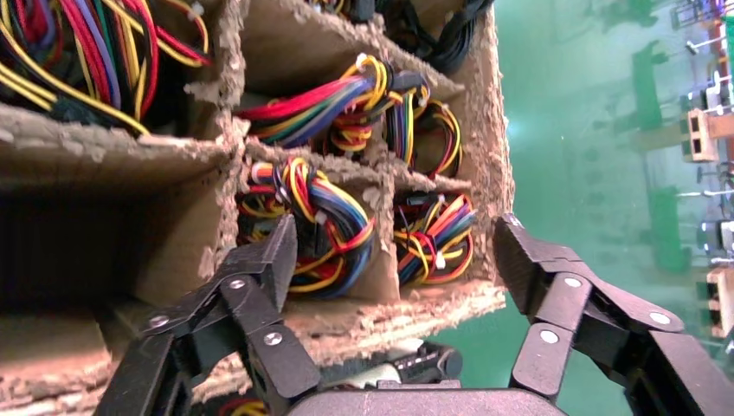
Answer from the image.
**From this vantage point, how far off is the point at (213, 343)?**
The depth is 9.9 centimeters.

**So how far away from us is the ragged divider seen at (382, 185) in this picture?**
The depth is 22.8 centimeters.

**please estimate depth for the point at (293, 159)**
Roughly 19.1 centimeters.

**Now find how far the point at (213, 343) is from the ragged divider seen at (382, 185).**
I get 14.7 centimeters.

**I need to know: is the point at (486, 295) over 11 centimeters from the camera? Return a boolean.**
True

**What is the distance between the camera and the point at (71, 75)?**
Looks like 14.9 centimeters.

